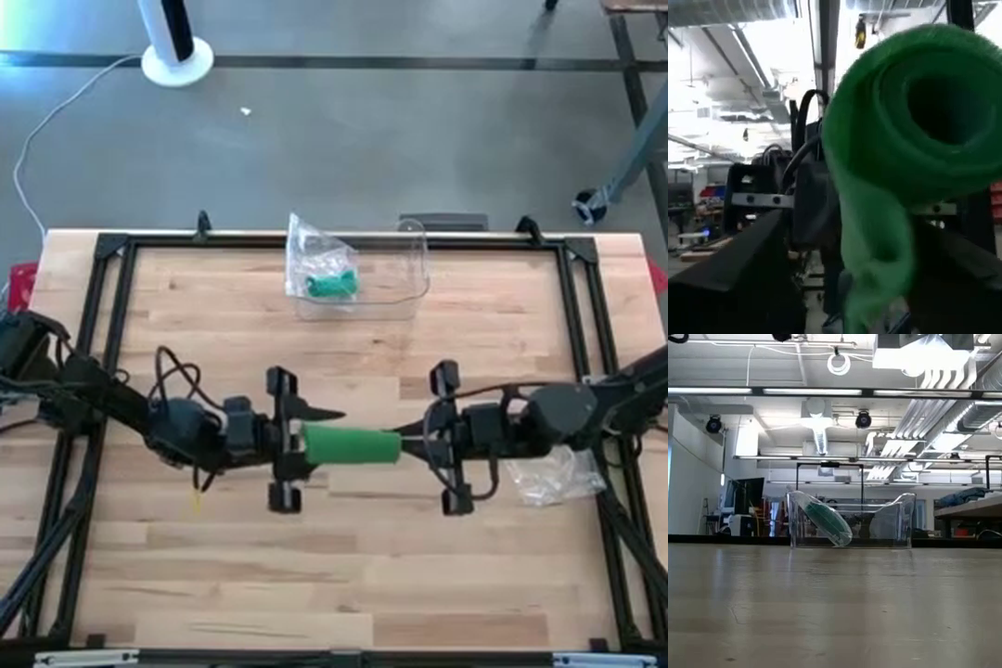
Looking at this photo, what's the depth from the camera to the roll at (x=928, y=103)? 75 millimeters.
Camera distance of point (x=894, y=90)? 67 millimeters.
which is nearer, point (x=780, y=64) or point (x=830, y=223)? Point (x=830, y=223).
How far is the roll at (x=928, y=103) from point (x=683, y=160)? 5771 millimeters.
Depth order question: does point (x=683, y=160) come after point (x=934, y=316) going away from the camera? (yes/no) Yes.
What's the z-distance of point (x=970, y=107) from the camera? 71 millimeters.
